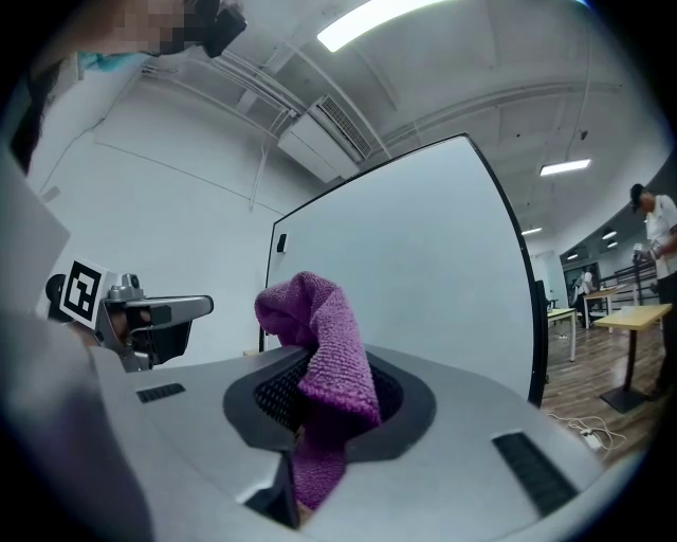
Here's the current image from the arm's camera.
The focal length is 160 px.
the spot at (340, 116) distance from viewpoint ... 126.0 centimeters
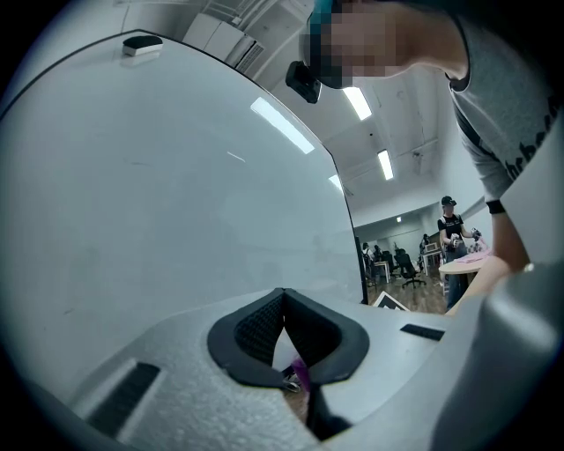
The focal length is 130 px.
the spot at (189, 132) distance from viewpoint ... 17.0 centimeters
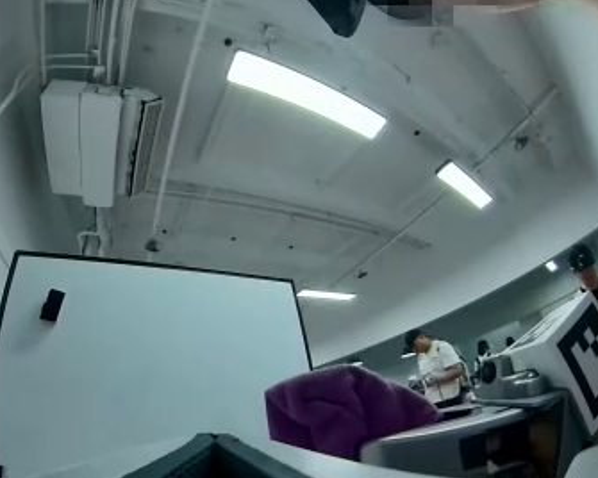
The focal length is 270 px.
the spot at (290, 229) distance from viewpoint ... 389.0 centimeters
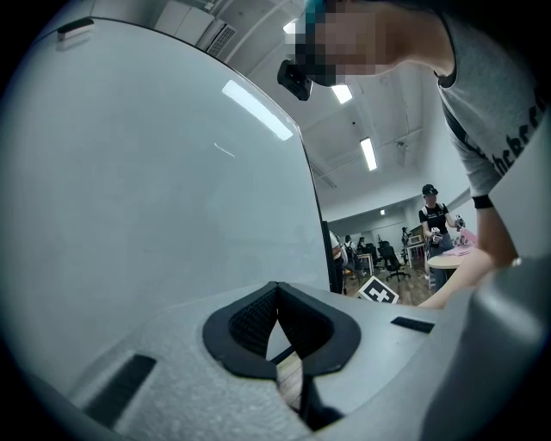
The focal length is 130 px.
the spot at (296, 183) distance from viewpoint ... 39.2 centimeters
